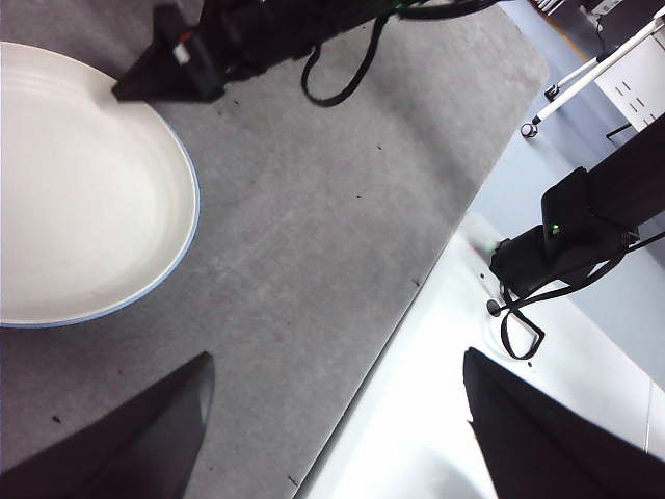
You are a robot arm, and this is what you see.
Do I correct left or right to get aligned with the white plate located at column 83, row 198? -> left
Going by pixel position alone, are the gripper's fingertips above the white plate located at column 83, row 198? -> no
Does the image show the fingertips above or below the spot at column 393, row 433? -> above
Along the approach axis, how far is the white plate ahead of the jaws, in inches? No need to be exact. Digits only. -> 9
